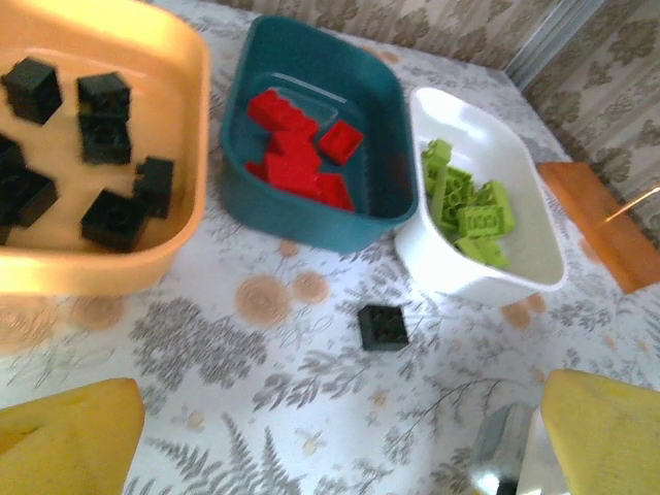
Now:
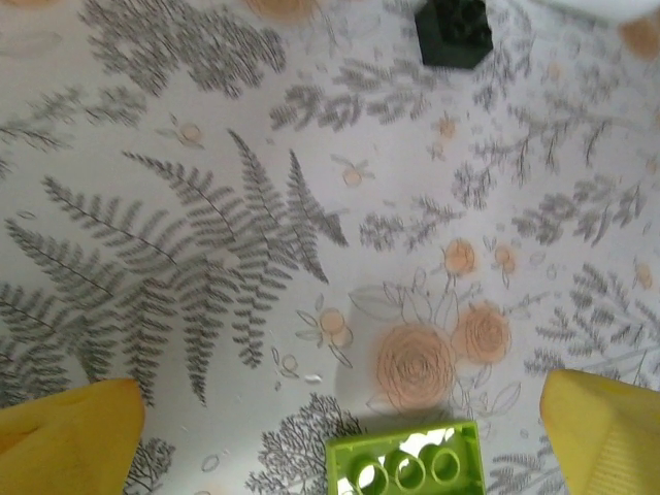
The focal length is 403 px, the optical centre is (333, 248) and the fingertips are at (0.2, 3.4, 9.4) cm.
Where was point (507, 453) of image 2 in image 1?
out of view
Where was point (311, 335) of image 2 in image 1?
out of view
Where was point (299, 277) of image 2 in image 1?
out of view
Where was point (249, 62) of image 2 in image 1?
[239, 358]
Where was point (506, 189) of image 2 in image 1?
[425, 445]
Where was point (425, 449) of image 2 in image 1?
out of view
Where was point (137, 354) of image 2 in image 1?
out of view
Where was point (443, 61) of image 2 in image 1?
[377, 348]
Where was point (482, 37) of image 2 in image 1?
[399, 338]
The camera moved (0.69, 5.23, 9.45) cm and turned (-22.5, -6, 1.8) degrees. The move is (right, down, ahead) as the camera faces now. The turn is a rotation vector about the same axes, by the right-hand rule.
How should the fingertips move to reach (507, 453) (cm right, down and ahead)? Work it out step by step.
Same point in image 1: out of view, so can't triangulate
Depth by eye ≈ 18.2 cm
Right of the camera ≈ 8.0 cm
Down from the camera ≈ 9.4 cm
Offset = (right, down, depth) − fingertips = (8.0, 9.4, 18.2) − (0.2, 3.4, 9.4) = (7.8, 6.0, 8.8) cm
Between the fingers? no
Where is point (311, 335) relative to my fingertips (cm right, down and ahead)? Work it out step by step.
Same point in image 1: out of view, so can't triangulate
Depth by eye ≈ 16.7 cm
Right of the camera = (x − centre x) × depth / focal length = (311 − 333) × 16.7 / 403 = -0.9 cm
Down from the camera = (y − centre y) × depth / focal length = (335 − 248) × 16.7 / 403 = 3.6 cm
Offset = (right, down, depth) − fingertips = (-0.9, 3.6, 16.7) − (0.2, 3.4, 9.4) = (-1.1, 0.2, 7.3) cm
Between the fingers? no
